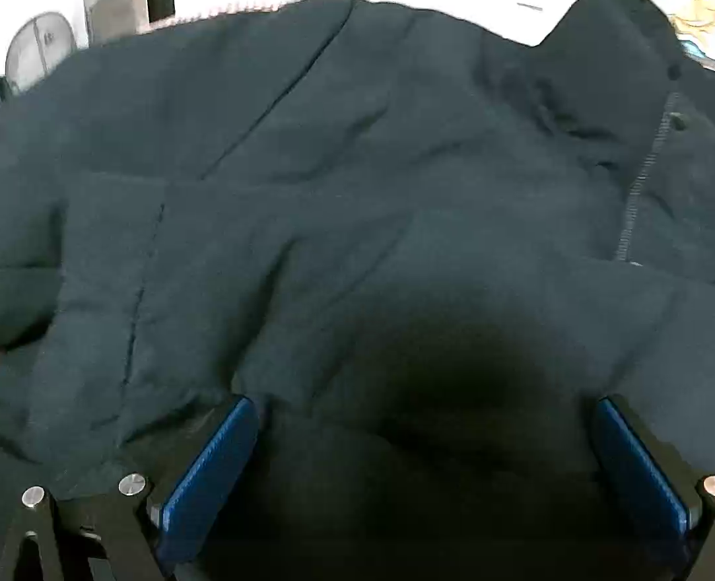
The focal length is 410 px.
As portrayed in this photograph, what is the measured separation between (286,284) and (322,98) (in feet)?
0.327

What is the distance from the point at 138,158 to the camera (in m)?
0.191

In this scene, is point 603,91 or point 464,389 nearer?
point 464,389

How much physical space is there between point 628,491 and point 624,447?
13 mm

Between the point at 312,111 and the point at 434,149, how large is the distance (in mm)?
63

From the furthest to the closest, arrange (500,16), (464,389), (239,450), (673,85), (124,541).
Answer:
(500,16) → (673,85) → (464,389) → (239,450) → (124,541)

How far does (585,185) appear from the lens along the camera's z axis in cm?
18.9

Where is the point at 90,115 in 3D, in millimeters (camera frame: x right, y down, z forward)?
(-166, -101, 191)

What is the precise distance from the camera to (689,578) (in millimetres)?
36

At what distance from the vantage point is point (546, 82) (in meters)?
0.208

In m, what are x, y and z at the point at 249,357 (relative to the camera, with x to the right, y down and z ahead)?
(-0.041, 0.025, 0.148)

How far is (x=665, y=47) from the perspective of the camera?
0.586 feet

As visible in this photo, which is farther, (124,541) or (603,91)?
(603,91)

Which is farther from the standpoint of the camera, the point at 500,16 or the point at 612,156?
the point at 500,16

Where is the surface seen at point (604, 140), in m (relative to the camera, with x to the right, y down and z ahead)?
(0.146, -0.092, 0.202)

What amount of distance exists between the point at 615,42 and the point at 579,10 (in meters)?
0.031

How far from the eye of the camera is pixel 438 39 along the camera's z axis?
0.200 metres

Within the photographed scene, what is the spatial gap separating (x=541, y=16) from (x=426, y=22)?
38.2cm

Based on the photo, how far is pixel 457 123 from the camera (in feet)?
0.626

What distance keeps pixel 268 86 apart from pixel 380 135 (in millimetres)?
69

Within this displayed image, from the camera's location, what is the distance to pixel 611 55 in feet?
0.603

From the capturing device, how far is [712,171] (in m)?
0.178

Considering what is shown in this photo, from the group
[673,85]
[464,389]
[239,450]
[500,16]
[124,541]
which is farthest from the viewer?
[500,16]
